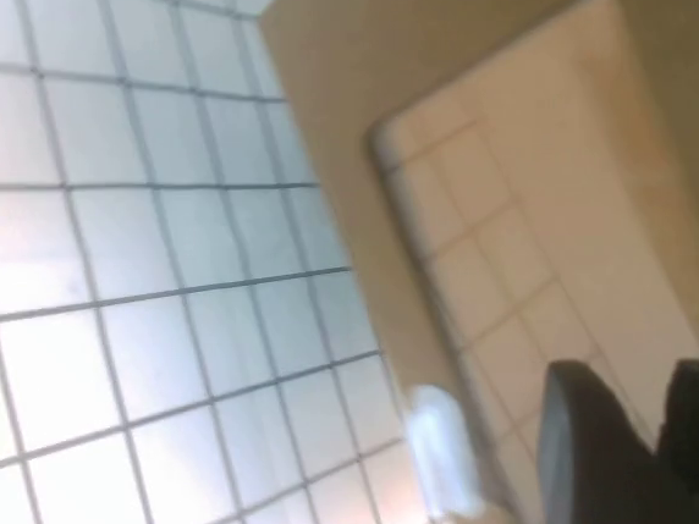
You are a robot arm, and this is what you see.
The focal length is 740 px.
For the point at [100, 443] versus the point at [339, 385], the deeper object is the point at [339, 385].
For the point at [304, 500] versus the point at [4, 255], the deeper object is the point at [304, 500].
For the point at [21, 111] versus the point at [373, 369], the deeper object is the point at [373, 369].
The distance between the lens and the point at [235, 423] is 33 centimeters.
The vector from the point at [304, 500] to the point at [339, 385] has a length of 6 centimeters.
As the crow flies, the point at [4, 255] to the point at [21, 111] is 6 centimeters.
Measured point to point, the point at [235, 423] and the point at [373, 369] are 10 centimeters apart.
